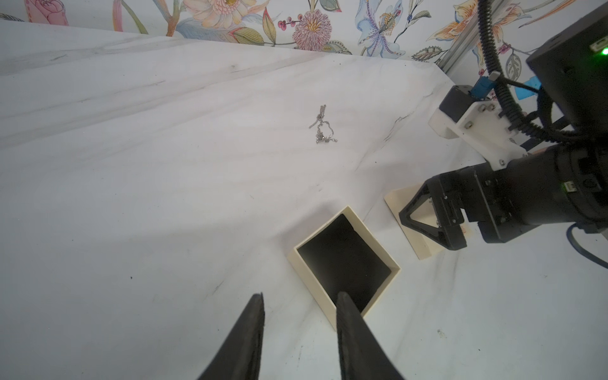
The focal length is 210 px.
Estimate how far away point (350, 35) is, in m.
0.510
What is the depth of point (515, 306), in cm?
26.8
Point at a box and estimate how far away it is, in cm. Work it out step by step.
Position in the image: (340, 259)
Edge pixels: (312, 295), (379, 242)
Size in the image = sqrt((379 - 312)^2 + (295 - 242)^2) = 85 px
Real size ≈ 8.5 cm
Distance = focal length * real size / size in the image = 210 * 8.5 / 85 = 21.0 cm
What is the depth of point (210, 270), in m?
0.206
